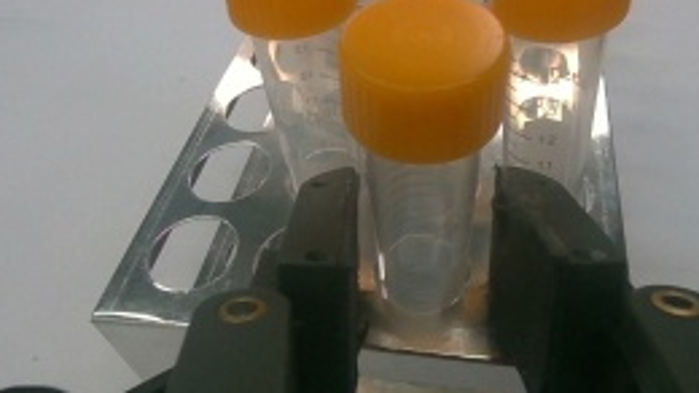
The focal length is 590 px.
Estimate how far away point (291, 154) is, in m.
0.10
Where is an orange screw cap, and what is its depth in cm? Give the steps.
Location: (426, 52)
Opposite edges: (342, 78), (506, 78)
Size in pixels = 506 - 342 = 164 px
Actual size ~ 1.7 cm
Depth = focal length * actual size / size in pixels = 590 * 1.7 / 164 = 6.1 cm
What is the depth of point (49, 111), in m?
0.28
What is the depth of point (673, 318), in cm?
7.0
